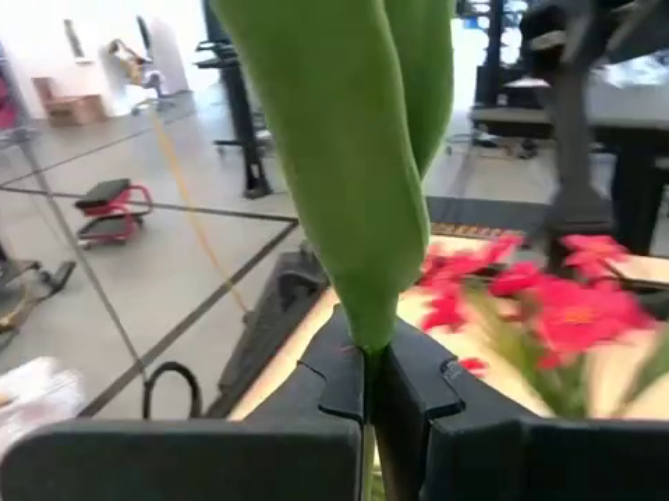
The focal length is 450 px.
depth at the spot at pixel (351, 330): 8 cm
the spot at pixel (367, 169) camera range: 7 cm
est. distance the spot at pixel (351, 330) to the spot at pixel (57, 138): 658 cm
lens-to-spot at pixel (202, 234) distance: 319 cm
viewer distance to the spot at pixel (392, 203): 8 cm
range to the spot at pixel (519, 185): 322 cm
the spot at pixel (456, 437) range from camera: 5 cm
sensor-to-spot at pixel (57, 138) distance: 551 cm
